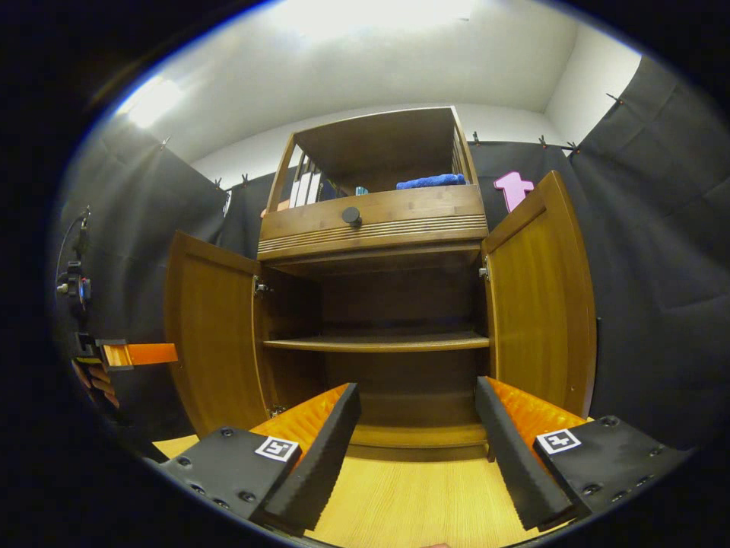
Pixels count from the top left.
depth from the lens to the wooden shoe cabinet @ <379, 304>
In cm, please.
89.4
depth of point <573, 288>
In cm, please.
17.2
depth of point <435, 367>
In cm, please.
77.8
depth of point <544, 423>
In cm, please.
6.3
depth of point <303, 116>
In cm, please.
213.8
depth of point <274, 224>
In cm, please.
63.2
